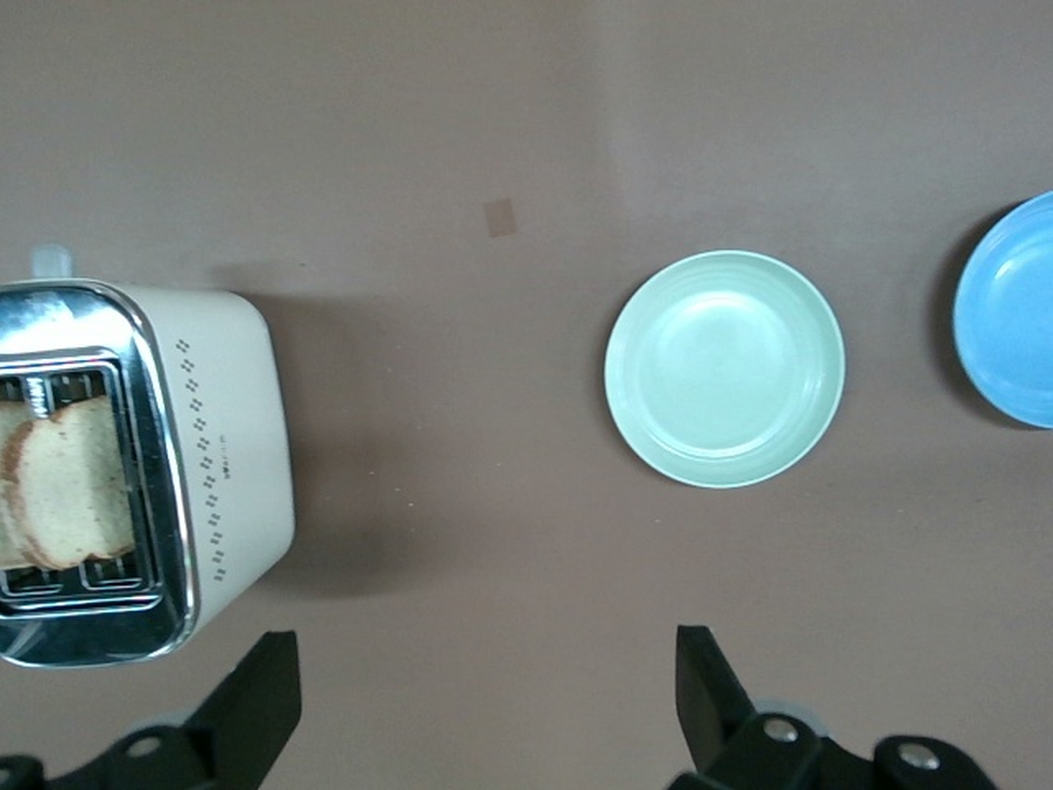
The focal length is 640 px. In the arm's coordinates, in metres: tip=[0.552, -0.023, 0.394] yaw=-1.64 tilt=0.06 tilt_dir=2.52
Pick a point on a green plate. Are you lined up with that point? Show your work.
Green plate: pixel (726, 349)
Spot straight below the gripper: (535, 408)
Error right in the picture ≈ 0.165 m
Error up in the picture ≈ 0.050 m
Picture right, in the arm's axes = (cos(yaw), sin(yaw)) = (cos(-1.64), sin(-1.64)) = (-0.069, -0.998)
Picture up, in the arm's axes = (-sin(yaw), cos(yaw)) = (0.998, -0.069)
Move = error right * picture right + error up * picture up = 0.165 * (-0.069, -0.998) + 0.050 * (0.998, -0.069) = (0.039, -0.168) m
Goal = tip + move = (0.552, -0.023) + (0.039, -0.168) = (0.591, -0.191) m
Distance to move = sqrt(0.039^2 + (-0.168)^2) = 0.172 m
Lined up (within 0.02 m)? 0.172 >= 0.02, so no
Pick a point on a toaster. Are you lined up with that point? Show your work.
Toaster: pixel (181, 361)
Spot straight below the gripper: (535, 408)
Error right in the picture ≈ -0.225 m
Error up in the picture ≈ 0.057 m
Picture right, in the arm's axes = (cos(yaw), sin(yaw)) = (cos(-1.64), sin(-1.64)) = (-0.069, -0.998)
Picture up, in the arm's axes = (-sin(yaw), cos(yaw)) = (0.998, -0.069)
Move = error right * picture right + error up * picture up = -0.225 * (-0.069, -0.998) + 0.057 * (0.998, -0.069) = (0.072, 0.221) m
Goal = tip + move = (0.552, -0.023) + (0.072, 0.221) = (0.624, 0.198) m
Distance to move = sqrt(0.072^2 + 0.221^2) = 0.232 m
Lined up (within 0.02 m)? 0.232 >= 0.02, so no
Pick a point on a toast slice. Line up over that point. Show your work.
Toast slice: pixel (63, 468)
Spot straight below the gripper: (535, 408)
Error right in the picture ≈ -0.280 m
Error up in the picture ≈ -0.003 m
Picture right, in the arm's axes = (cos(yaw), sin(yaw)) = (cos(-1.64), sin(-1.64)) = (-0.069, -0.998)
Picture up, in the arm's axes = (-sin(yaw), cos(yaw)) = (0.998, -0.069)
Move = error right * picture right + error up * picture up = -0.280 * (-0.069, -0.998) + (-0.003) * (0.998, -0.069) = (0.016, 0.280) m
Goal = tip + move = (0.552, -0.023) + (0.016, 0.280) = (0.568, 0.257) m
Distance to move = sqrt(0.016^2 + 0.280^2) = 0.280 m
Lined up already (within 0.02 m)? 0.280 >= 0.02, so no
